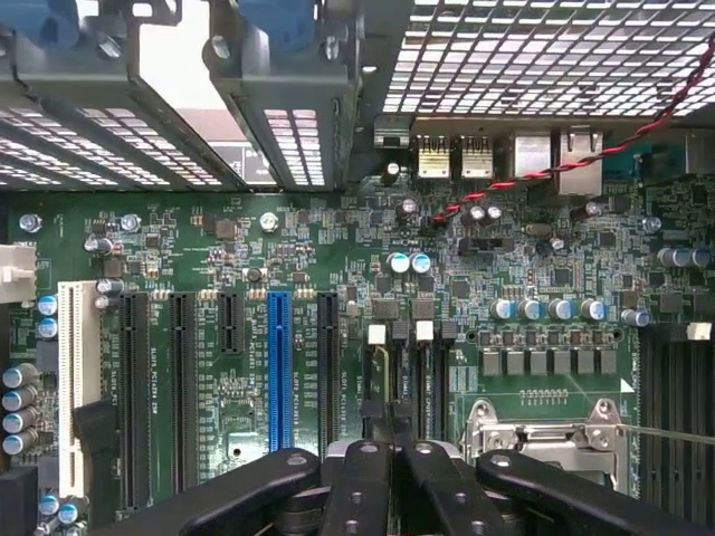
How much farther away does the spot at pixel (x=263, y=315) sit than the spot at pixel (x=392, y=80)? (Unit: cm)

6.3

